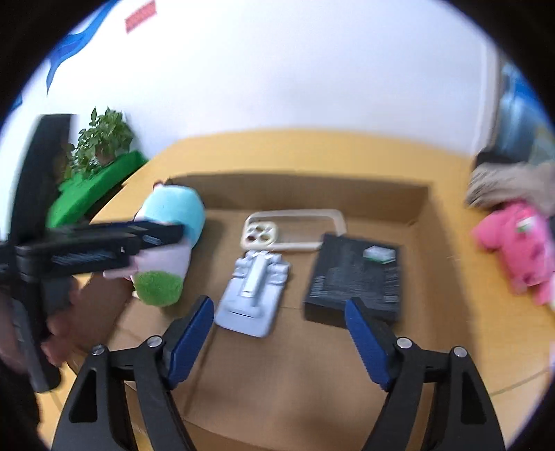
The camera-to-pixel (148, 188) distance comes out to 0.537m.
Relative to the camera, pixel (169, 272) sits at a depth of 0.234m.
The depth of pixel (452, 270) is 0.164m.
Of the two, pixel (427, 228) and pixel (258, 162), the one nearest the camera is pixel (427, 228).
